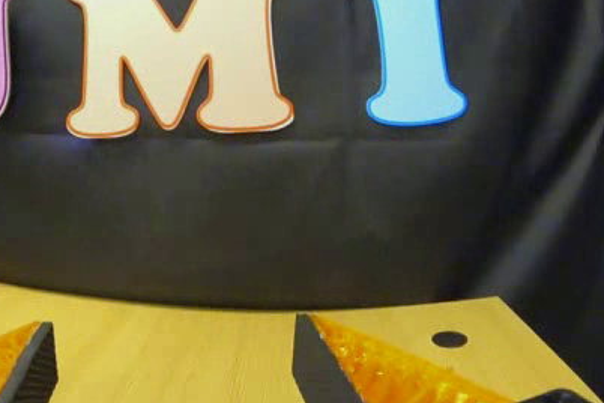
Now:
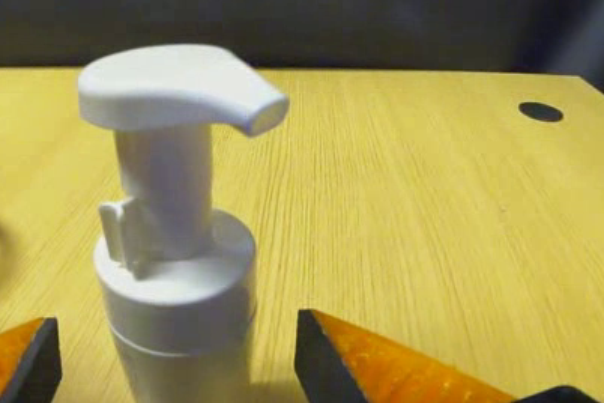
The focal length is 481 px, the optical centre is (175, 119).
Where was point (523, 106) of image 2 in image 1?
[436, 335]
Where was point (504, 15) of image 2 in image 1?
[432, 262]
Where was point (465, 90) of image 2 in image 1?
[391, 326]
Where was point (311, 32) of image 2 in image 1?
[273, 284]
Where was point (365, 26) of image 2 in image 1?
[316, 279]
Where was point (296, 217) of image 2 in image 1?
out of view
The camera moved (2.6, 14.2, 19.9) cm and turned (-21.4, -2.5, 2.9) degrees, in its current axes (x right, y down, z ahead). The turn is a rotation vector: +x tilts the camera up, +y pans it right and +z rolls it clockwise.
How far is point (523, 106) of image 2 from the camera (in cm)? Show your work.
Match in image 1: (436, 335)
Lens distortion: too large to triangulate
Depth ≈ 45.9 cm
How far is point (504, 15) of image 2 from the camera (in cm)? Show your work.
Match in image 1: (432, 262)
Lens distortion: too large to triangulate
Depth ≈ 53.0 cm
